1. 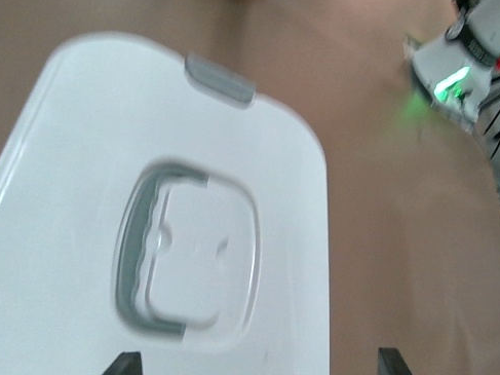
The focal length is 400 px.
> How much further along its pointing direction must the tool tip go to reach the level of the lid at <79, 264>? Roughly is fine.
3 inches.
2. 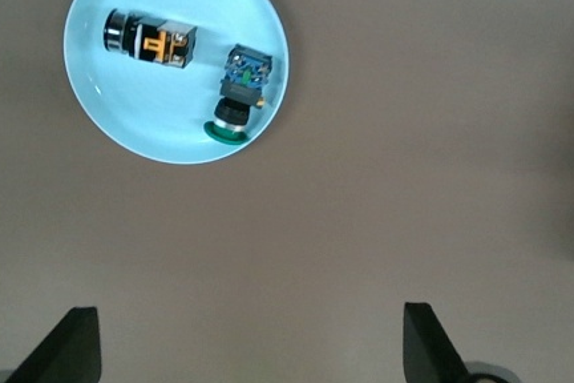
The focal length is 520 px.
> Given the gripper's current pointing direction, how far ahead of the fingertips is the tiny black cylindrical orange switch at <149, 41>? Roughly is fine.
10 inches.
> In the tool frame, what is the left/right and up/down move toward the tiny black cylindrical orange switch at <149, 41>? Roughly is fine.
Left: 4 inches and up: 4 inches.
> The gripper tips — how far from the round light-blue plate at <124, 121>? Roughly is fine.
13 inches.
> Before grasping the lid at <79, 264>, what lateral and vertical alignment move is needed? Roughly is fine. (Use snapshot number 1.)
Left: 4 inches and up: 1 inch.
